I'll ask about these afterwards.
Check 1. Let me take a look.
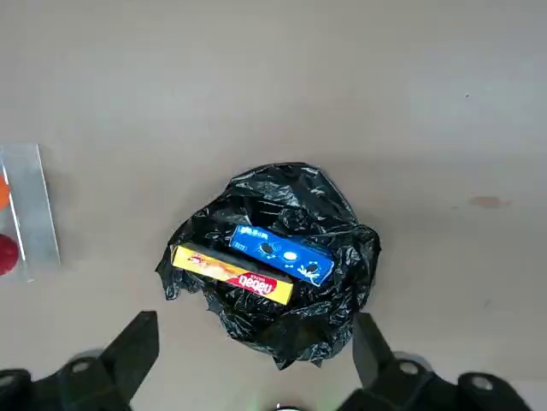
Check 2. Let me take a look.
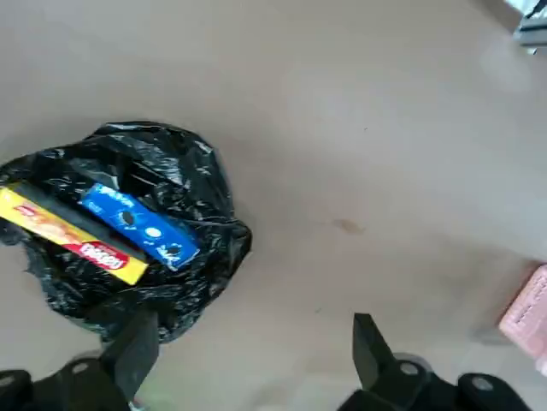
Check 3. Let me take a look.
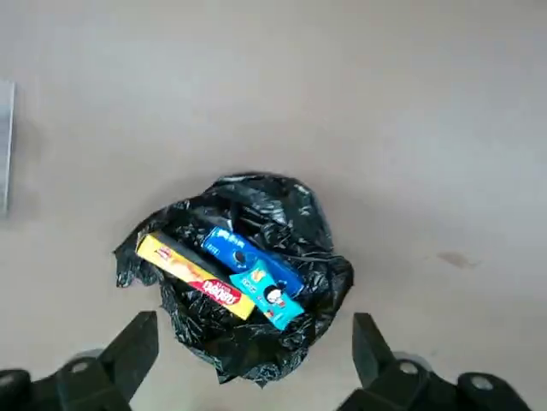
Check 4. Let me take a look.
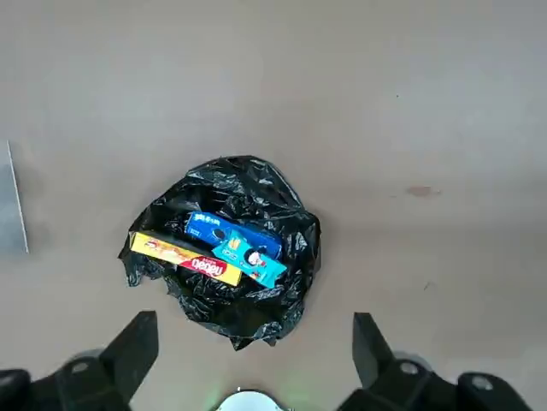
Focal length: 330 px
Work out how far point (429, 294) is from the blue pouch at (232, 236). 44.8 centimetres
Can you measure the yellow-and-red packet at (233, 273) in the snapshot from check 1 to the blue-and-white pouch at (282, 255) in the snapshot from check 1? 8.8 centimetres
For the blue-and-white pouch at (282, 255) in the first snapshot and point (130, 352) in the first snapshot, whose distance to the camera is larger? the blue-and-white pouch at (282, 255) in the first snapshot
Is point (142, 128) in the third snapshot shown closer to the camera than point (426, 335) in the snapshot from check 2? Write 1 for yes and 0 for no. 1
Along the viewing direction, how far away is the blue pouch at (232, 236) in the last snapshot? 58.7 centimetres
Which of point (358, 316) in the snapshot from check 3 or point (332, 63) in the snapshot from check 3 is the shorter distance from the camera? point (358, 316) in the snapshot from check 3
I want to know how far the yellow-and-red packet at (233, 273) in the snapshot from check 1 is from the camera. 53.7 centimetres
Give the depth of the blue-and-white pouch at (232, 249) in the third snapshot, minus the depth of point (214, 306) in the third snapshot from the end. -11.3 centimetres
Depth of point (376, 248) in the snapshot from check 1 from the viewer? 53.7 centimetres
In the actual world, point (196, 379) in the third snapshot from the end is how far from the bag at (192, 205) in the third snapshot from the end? 44.6 centimetres
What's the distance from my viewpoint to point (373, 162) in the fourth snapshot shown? 65.2 centimetres
